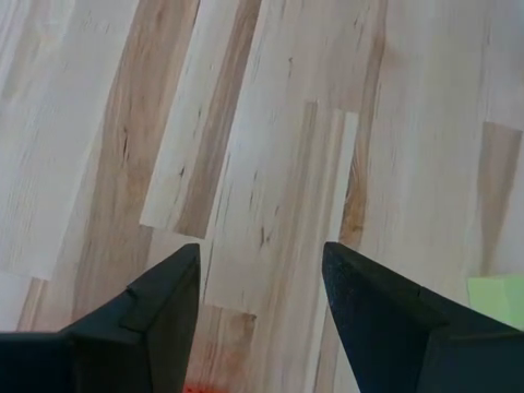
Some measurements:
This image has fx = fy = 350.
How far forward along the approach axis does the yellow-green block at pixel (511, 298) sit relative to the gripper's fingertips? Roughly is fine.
The yellow-green block at pixel (511, 298): 8 cm.
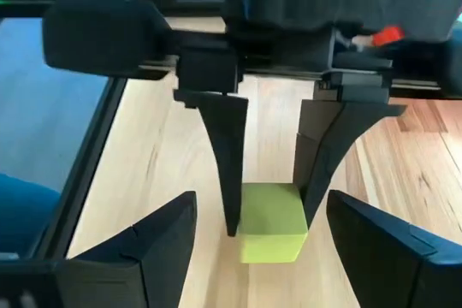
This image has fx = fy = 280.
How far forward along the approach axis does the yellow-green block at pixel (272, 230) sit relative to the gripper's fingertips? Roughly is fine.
The yellow-green block at pixel (272, 230): 1 cm.
